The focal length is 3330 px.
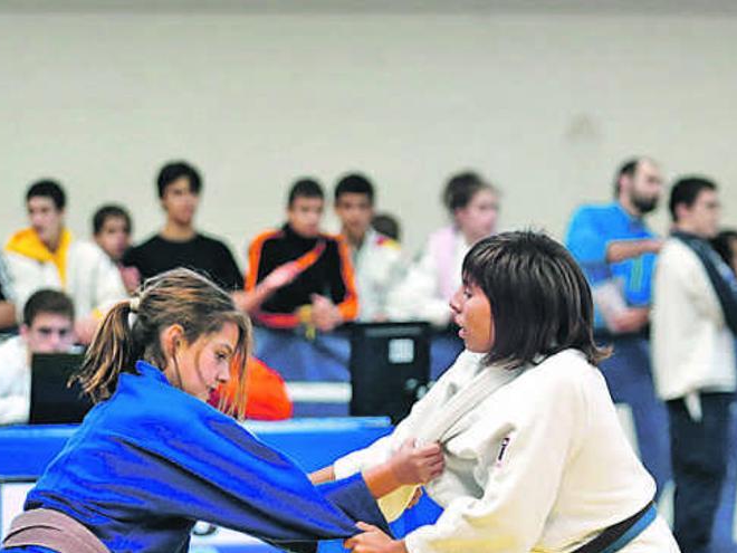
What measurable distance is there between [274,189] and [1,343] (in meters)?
9.02

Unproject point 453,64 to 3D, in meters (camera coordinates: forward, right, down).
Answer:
(22.91, 0.59, -1.46)

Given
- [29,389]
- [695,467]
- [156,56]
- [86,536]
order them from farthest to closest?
[156,56], [695,467], [29,389], [86,536]

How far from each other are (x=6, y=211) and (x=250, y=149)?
187 centimetres

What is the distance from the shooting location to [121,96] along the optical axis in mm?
22170

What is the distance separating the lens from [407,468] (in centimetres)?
776

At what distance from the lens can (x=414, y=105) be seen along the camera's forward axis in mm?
22902

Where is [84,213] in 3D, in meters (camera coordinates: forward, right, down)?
(21.76, -1.86, -0.41)

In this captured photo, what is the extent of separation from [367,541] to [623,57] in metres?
16.1

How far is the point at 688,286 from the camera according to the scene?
14.6m

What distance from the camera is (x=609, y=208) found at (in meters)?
16.1

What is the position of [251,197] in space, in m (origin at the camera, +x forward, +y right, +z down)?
(22.51, -0.79, -0.54)

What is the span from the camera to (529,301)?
724 centimetres

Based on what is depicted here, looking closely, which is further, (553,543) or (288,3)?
(288,3)

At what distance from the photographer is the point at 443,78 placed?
2291 cm

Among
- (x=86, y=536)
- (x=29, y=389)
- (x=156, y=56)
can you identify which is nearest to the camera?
(x=86, y=536)

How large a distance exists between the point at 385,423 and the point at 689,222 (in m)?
4.48

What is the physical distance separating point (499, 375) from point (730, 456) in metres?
7.96

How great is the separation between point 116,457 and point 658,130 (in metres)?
16.8

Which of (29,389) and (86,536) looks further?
(29,389)

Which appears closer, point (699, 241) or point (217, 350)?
point (217, 350)

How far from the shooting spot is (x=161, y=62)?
22233 mm

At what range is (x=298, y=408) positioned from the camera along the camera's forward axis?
14.8m
